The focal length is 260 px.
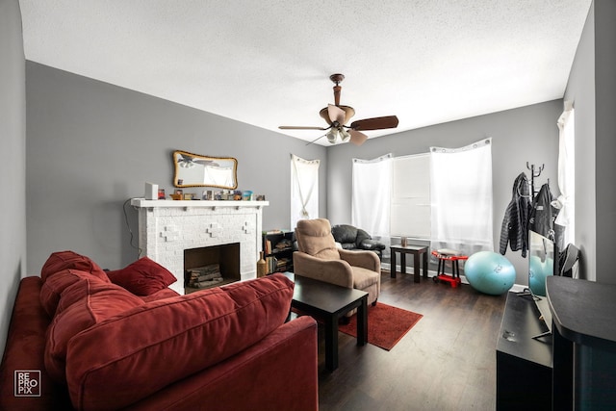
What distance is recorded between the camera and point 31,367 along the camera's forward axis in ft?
2.36

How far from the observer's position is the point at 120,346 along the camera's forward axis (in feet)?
2.09

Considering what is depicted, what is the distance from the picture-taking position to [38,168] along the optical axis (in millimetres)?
2514

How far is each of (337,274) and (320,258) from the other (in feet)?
1.84

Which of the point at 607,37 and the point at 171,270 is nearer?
the point at 607,37

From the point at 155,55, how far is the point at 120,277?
1944 millimetres

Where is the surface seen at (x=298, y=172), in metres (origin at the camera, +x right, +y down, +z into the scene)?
(-0.18, -0.64, 5.13)

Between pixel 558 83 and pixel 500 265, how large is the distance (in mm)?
2126

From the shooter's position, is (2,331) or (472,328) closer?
(2,331)

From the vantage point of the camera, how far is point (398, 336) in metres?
2.41

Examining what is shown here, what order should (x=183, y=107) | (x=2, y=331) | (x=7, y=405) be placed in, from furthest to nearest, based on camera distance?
(x=183, y=107) → (x=2, y=331) → (x=7, y=405)

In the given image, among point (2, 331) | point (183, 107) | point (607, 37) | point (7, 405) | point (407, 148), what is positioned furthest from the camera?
point (407, 148)

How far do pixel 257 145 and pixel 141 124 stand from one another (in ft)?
5.66

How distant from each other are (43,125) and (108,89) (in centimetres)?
72

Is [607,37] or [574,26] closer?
[607,37]

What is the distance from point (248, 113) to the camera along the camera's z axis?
3791mm

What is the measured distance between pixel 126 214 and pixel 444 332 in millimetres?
3594

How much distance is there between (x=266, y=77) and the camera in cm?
276

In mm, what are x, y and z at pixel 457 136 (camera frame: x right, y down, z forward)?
(2333, -1080, 4094)

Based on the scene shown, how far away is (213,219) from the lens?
3.59 meters

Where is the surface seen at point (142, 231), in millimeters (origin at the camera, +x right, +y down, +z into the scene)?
(-1905, 300, 3031)

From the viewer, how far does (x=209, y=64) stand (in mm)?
2500

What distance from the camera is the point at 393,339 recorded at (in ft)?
7.73
